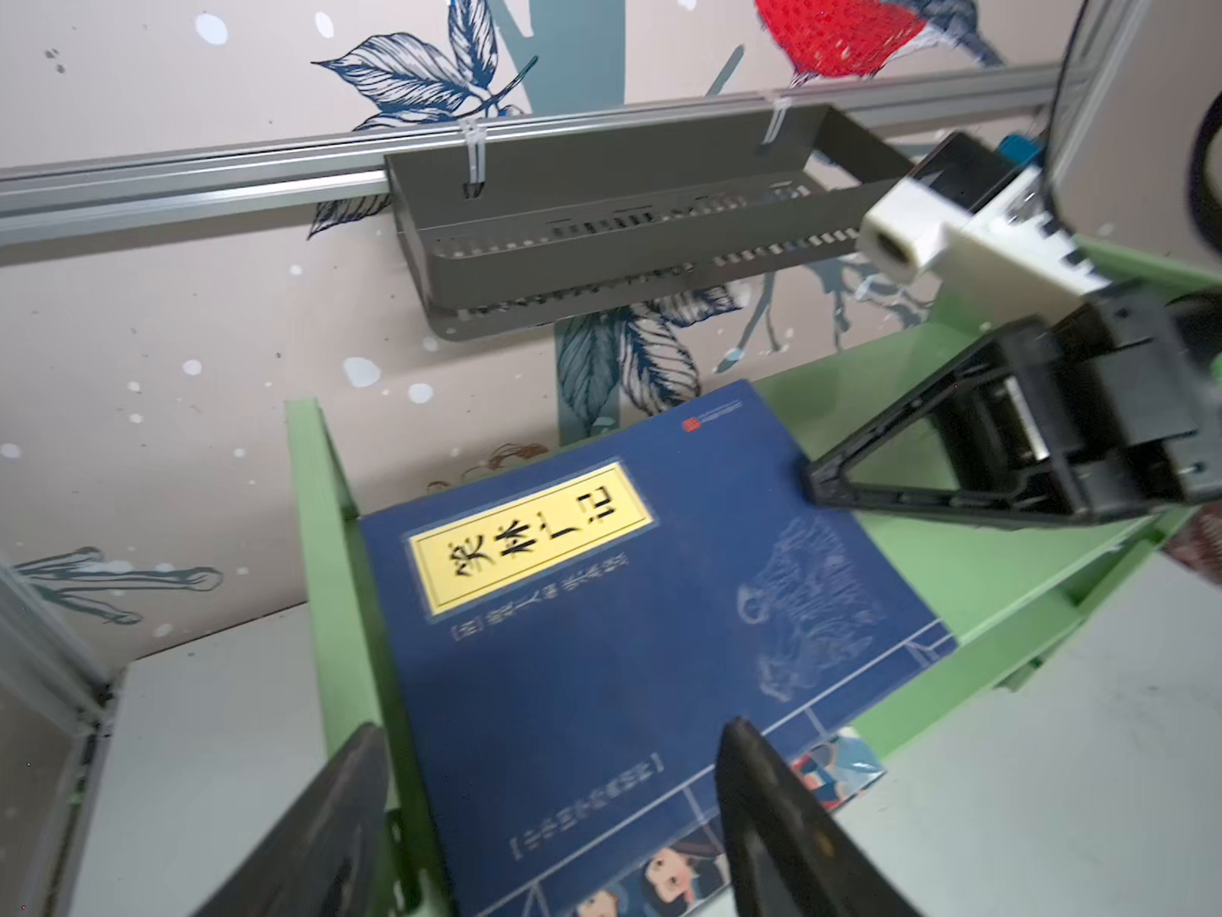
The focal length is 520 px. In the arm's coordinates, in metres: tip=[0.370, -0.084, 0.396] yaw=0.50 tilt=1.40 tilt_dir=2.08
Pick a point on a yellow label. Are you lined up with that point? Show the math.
Yellow label: pixel (505, 542)
Spot straight below the gripper: (560, 888)
Offset right in the picture ≈ -0.019 m
Offset up in the picture ≈ 0.093 m
Picture right, in the arm's axes = (cos(yaw), sin(yaw)) = (cos(0.50), sin(0.50)) = (0.878, 0.479)
Picture up, in the arm's axes = (-sin(yaw), cos(yaw)) = (-0.479, 0.878)
Move = offset right · picture right + offset up · picture up = -0.019 · (0.878, 0.479) + 0.093 · (-0.479, 0.878) = (-0.061, 0.073) m
New position = tip + move = (0.370, -0.084) + (-0.061, 0.073) = (0.309, -0.011) m
Distance to move = √((-0.061)² + 0.073²) = 0.095 m
Lined up (within 0.02 m)? 0.095 ≥ 0.02, so no
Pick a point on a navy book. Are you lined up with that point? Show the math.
Navy book: pixel (628, 594)
Spot straight below the gripper: (560, 888)
Offset right in the picture ≈ 0.027 m
Offset up in the picture ≈ 0.077 m
Picture right, in the arm's axes = (cos(yaw), sin(yaw)) = (cos(0.50), sin(0.50)) = (0.878, 0.479)
Picture up, in the arm's axes = (-sin(yaw), cos(yaw)) = (-0.479, 0.878)
Move = offset right · picture right + offset up · picture up = 0.027 · (0.878, 0.479) + 0.077 · (-0.479, 0.878) = (-0.013, 0.081) m
New position = tip + move = (0.370, -0.084) + (-0.013, 0.081) = (0.357, -0.003) m
Distance to move = √((-0.013)² + 0.081²) = 0.082 m
Lined up (within 0.02 m)? 0.082 ≥ 0.02, so no
